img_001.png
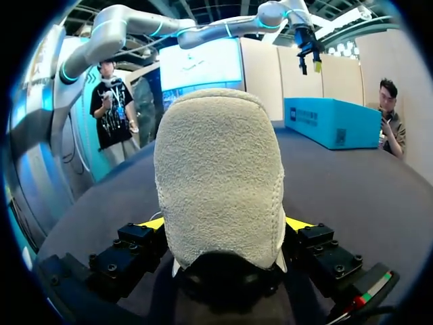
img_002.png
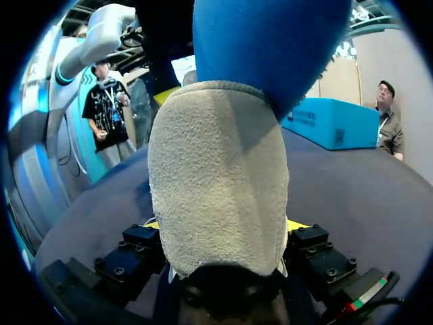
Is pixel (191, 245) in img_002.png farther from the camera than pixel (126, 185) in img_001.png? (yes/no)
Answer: no
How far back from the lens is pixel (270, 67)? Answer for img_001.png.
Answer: approximately 1651 mm
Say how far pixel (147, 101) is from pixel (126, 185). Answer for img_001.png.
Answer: approximately 2309 mm
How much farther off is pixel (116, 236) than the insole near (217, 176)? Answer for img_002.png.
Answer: approximately 72 mm
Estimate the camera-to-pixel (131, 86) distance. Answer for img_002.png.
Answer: approximately 1796 mm
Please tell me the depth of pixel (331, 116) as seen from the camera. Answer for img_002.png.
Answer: approximately 279 mm
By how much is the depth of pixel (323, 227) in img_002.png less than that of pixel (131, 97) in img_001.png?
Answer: 1047 mm
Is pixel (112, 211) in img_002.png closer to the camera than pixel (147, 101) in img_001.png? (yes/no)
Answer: yes
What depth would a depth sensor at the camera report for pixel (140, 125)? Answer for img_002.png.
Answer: approximately 2044 mm
